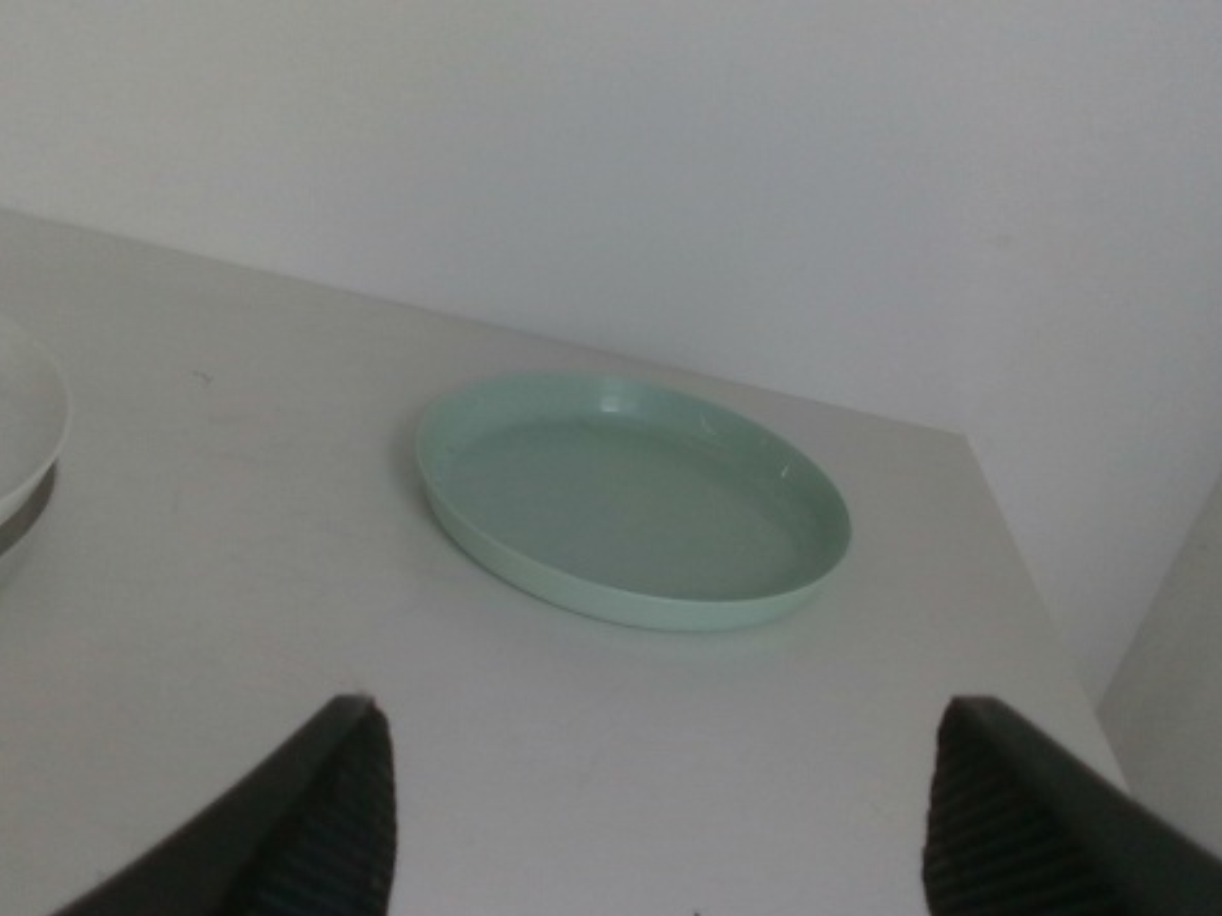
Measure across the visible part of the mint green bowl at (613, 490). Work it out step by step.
Real span: about 18.1 cm
Opposite edges: (417, 444), (838, 559)
Span in pixels = sqrt((838 - 417)^2 + (559 - 444)^2) = 436 px
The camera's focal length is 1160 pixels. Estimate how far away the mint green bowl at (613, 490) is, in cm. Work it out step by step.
Depth = focal length * real span / span in pixels = 1160 * 18.1 / 436 = 48.2 cm
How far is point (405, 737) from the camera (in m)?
0.350
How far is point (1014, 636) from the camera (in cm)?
47.8
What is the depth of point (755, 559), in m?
0.486
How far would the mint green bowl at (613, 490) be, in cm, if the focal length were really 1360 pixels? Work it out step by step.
Depth = focal length * real span / span in pixels = 1360 * 18.1 / 436 = 56.5 cm
